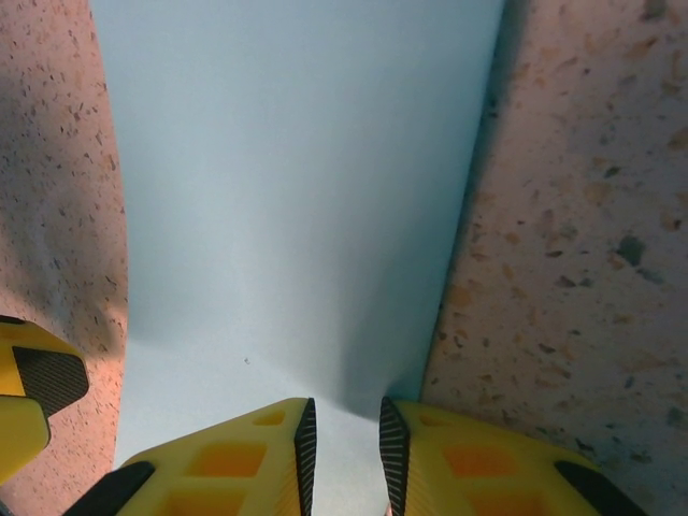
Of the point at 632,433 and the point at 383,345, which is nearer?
the point at 632,433

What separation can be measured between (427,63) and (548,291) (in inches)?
1.63

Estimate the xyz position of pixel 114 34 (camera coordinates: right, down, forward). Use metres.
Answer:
(-0.060, -0.059, 0.108)

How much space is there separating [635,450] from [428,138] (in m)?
0.061

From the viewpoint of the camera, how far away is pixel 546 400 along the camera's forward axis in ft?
0.237

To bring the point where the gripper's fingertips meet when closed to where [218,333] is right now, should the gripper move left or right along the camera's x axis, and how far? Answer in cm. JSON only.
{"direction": "left", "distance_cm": 3.7}

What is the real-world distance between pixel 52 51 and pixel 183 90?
0.203 ft

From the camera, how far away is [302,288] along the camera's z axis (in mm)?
96

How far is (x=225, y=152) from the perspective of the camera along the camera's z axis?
9.8 cm

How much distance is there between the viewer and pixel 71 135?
5.30 inches

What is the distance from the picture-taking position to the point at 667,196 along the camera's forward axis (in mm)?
55

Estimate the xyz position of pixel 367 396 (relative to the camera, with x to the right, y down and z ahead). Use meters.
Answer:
(0.005, 0.030, 0.094)

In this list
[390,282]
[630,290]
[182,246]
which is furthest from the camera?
[182,246]

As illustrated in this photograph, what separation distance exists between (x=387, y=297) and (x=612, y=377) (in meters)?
0.040

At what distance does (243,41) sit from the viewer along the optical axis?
0.281 feet

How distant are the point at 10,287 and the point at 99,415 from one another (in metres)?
0.081

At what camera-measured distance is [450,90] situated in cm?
6.7

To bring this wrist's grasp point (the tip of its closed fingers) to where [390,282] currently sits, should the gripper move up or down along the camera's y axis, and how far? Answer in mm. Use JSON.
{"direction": "up", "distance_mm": 31}

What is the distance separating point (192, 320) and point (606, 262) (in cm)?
10.6

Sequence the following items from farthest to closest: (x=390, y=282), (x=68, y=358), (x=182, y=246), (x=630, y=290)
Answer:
(x=68, y=358), (x=182, y=246), (x=390, y=282), (x=630, y=290)

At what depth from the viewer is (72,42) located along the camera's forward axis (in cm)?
12.0

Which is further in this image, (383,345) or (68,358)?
(68,358)

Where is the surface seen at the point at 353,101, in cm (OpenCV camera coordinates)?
(0.1, -2.9, 7.6)

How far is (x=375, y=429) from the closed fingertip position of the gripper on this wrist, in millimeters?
7

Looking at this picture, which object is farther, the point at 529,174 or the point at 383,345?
the point at 383,345

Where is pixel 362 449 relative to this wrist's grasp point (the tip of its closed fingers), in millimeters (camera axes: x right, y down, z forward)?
(3, 10, 7)

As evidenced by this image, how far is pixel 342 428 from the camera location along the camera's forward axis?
0.333 ft
